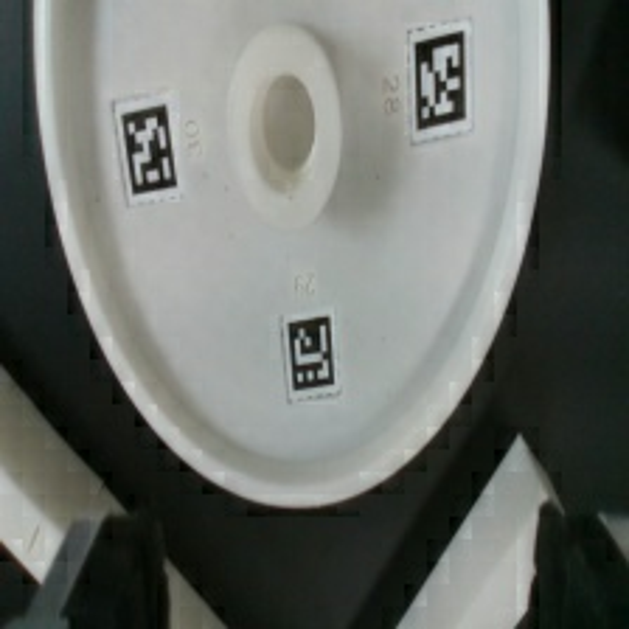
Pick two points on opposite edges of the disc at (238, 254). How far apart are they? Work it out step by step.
Physical size ≈ 19.5 cm
Opposite edges: (68, 254), (520, 254)
Apparent size = 520 - 68 = 452 px
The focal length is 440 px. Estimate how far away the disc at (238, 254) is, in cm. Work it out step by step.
Depth = focal length * physical size / apparent size = 440 * 19.5 / 452 = 19.0 cm
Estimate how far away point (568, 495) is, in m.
0.226
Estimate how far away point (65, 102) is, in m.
0.186
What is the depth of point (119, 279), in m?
0.206
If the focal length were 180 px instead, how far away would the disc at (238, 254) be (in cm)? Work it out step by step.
Depth = focal length * physical size / apparent size = 180 * 19.5 / 452 = 7.8 cm
